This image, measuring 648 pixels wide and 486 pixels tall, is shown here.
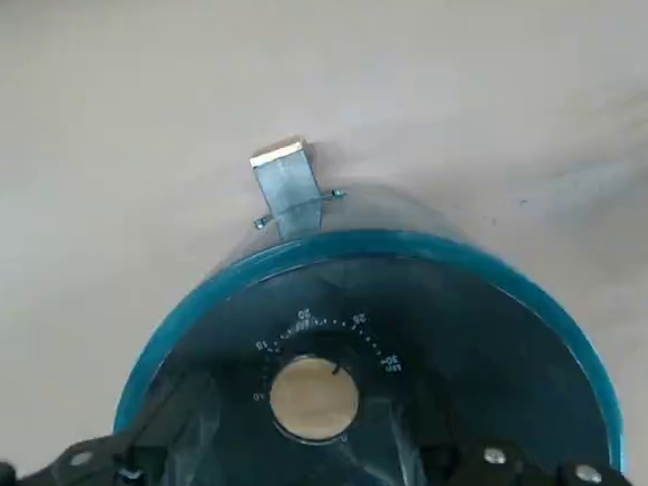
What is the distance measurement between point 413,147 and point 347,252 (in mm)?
274

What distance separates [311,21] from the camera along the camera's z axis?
15.49 inches

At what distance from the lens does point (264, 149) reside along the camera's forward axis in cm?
29.9

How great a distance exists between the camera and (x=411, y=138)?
40.6 centimetres

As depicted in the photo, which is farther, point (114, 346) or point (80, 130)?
point (114, 346)

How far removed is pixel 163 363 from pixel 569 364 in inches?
6.16

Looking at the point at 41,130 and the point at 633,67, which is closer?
the point at 633,67

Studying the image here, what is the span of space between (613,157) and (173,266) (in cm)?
43.1

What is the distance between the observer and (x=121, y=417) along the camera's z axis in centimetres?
17.7

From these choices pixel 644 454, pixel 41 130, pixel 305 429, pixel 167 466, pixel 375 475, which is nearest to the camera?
pixel 167 466

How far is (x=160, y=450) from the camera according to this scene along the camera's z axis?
9.9 cm

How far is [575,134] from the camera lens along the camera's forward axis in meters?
0.398

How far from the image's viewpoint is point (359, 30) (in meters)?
0.393

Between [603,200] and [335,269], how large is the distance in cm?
36.1

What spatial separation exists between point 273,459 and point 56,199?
374 mm

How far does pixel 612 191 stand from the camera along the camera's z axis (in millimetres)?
405

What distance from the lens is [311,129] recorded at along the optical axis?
409mm

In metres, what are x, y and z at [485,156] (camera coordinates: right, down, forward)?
(0.151, -0.081, 0.406)

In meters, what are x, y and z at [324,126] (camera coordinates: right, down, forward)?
(0.000, -0.108, 0.408)

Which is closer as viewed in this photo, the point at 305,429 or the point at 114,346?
the point at 305,429

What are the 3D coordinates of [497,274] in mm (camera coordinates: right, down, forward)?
(65, 12, 162)

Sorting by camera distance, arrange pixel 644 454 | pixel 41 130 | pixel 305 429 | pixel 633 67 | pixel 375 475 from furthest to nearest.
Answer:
pixel 644 454, pixel 41 130, pixel 633 67, pixel 375 475, pixel 305 429

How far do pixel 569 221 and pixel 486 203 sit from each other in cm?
8.2
